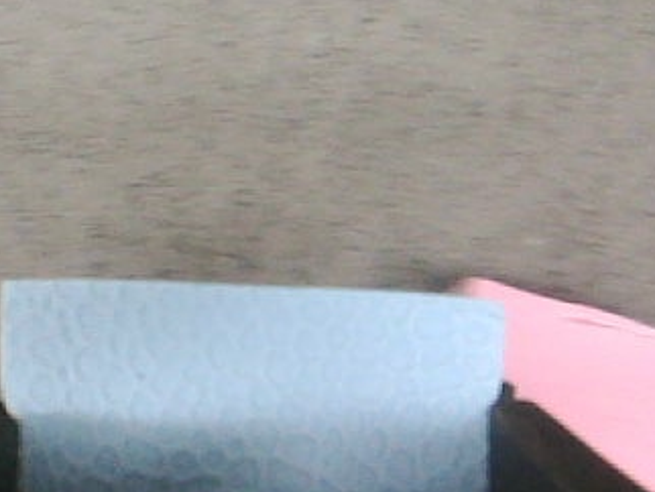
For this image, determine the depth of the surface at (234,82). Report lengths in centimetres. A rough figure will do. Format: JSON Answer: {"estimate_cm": 33}
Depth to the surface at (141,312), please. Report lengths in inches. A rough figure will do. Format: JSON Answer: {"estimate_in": 4}
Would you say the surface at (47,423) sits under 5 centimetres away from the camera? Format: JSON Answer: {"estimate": false}
